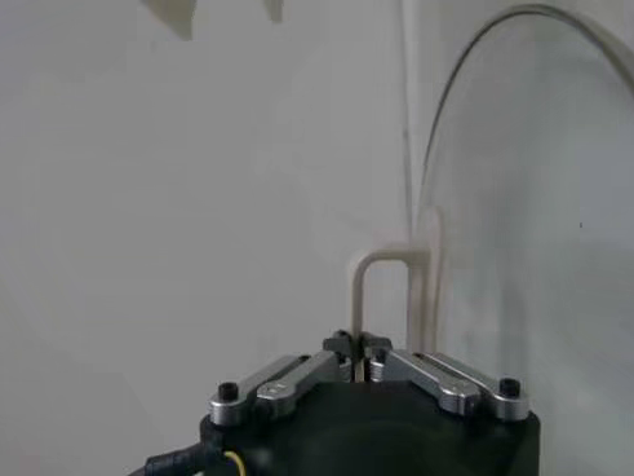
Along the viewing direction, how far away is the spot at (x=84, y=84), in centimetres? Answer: 54.7 cm
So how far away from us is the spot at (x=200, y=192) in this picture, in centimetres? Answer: 55.3 cm
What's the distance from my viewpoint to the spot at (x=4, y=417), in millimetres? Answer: 587 mm
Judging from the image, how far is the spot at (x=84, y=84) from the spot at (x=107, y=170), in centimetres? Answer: 11.0 cm
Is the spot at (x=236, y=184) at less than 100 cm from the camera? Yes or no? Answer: yes
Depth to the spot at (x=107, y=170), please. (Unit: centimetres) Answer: 55.5 cm
